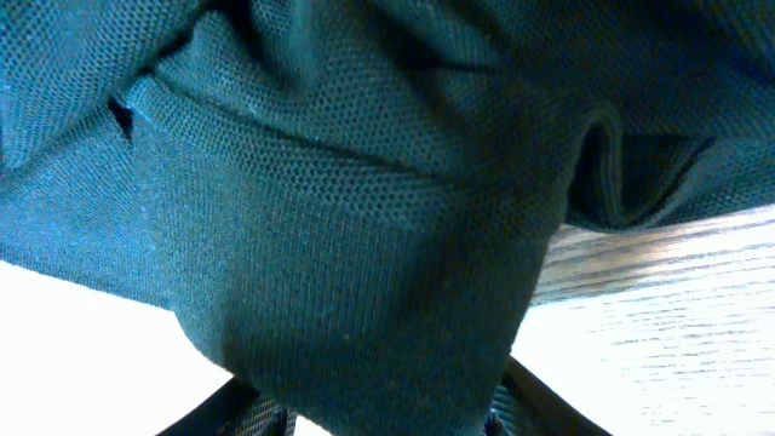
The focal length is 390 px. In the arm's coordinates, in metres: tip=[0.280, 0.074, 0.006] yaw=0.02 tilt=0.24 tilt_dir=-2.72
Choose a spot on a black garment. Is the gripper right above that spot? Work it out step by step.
Black garment: at (299, 170)
Spot straight below the gripper: (398, 309)
Error right in the picture ~ -0.013 m
Error up in the picture ~ 0.052 m
Picture right, in the arm's axes = (cos(yaw), sin(yaw)) = (cos(0.02), sin(0.02)) = (1.000, 0.020)
Picture up, in the arm's axes = (-sin(yaw), cos(yaw)) = (-0.020, 1.000)
Move = error right * picture right + error up * picture up = -0.013 * (1.000, 0.020) + 0.052 * (-0.020, 1.000) = (-0.014, 0.052) m
New position = tip + move = (0.280, 0.074) + (-0.014, 0.052) = (0.266, 0.126) m
Length of the move = sqrt((-0.014)**2 + 0.052**2) = 0.054 m
Lined up (within 0.02 m)? 0.054 >= 0.02, so no
